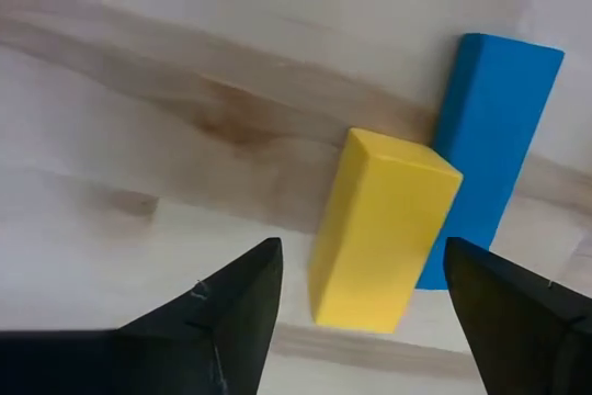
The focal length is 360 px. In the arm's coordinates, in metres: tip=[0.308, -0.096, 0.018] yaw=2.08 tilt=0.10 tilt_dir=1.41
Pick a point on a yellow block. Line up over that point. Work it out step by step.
Yellow block: at (380, 229)
Spot straight below the gripper: (372, 250)
Offset right in the image ≈ 0.003 m
Offset up in the image ≈ 0.007 m
Image right, in the arm's axes = (cos(yaw), sin(yaw)) = (cos(2.08), sin(2.08)) = (-0.487, 0.873)
Image up, in the arm's axes = (-sin(yaw), cos(yaw)) = (-0.873, -0.487)
Move = offset right × image right + offset up × image up = 0.003 × (-0.487, 0.873) + 0.007 × (-0.873, -0.487) = (-0.008, -0.001) m
Target = tip + move = (0.308, -0.096) + (-0.008, -0.001) = (0.300, -0.097) m
Distance to move = √((-0.008)² + (-0.001)²) = 0.008 m
Lined up to begin with (within 0.02 m)? 0.008 < 0.02, so yes
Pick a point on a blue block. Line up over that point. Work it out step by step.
Blue block: at (488, 143)
Spot straight below the gripper: (372, 250)
Offset right in the image ≈ 0.040 m
Offset up in the image ≈ 0.029 m
Image right, in the arm's axes = (cos(yaw), sin(yaw)) = (cos(2.08), sin(2.08)) = (-0.487, 0.873)
Image up, in the arm's axes = (-sin(yaw), cos(yaw)) = (-0.873, -0.487)
Move = offset right × image right + offset up × image up = 0.040 × (-0.487, 0.873) + 0.029 × (-0.873, -0.487) = (-0.045, 0.021) m
Target = tip + move = (0.308, -0.096) + (-0.045, 0.021) = (0.263, -0.075) m
Distance to move = √((-0.045)² + 0.021²) = 0.050 m
Lined up to begin with (within 0.02 m)? 0.050 ≥ 0.02, so no
